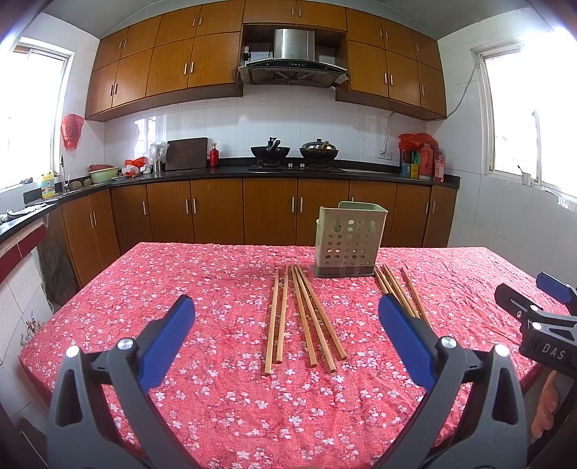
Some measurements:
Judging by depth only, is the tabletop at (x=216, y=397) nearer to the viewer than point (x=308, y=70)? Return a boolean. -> True
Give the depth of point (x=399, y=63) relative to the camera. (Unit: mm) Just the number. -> 1378
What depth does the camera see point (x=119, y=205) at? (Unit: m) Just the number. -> 1.395
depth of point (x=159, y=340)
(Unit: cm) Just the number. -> 7.1
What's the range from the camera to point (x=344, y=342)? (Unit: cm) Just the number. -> 26.7
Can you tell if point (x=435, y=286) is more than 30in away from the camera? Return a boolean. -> False
